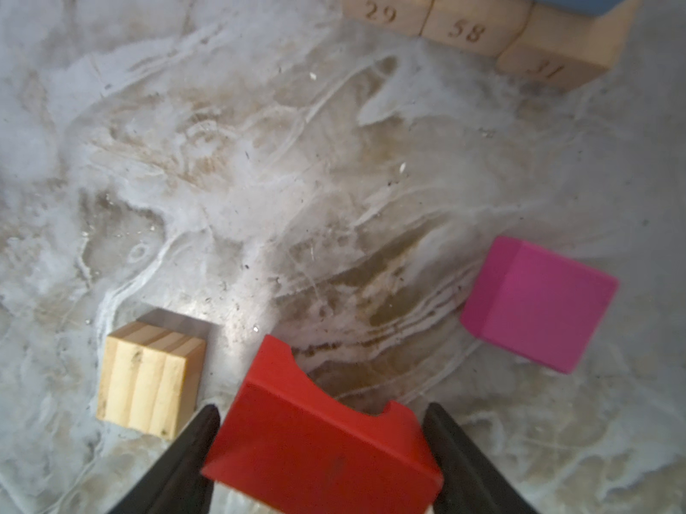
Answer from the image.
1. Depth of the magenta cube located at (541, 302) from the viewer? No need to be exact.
3 inches
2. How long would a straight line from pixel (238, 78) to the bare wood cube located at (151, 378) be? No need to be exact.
4 inches
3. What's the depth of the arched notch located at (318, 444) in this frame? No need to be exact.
3 inches
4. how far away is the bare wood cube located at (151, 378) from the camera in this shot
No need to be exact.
4 inches
